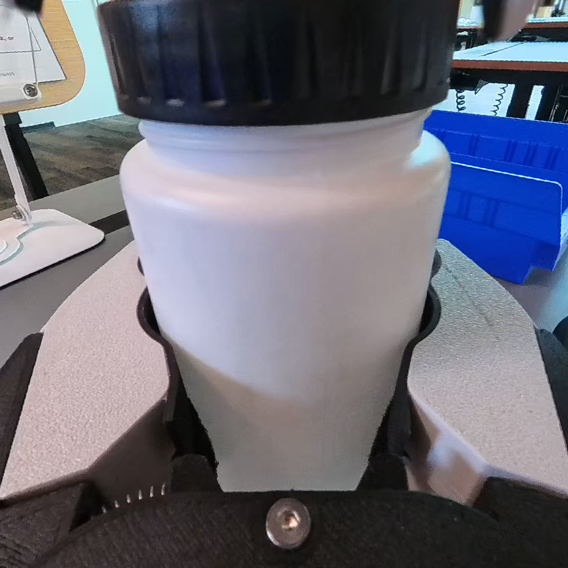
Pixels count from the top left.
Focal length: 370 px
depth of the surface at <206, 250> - 63 millimeters
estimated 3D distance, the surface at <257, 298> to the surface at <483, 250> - 337 millimeters
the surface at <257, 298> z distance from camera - 66 millimeters
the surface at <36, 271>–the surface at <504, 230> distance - 453 millimeters
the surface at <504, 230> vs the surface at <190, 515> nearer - the surface at <190, 515>
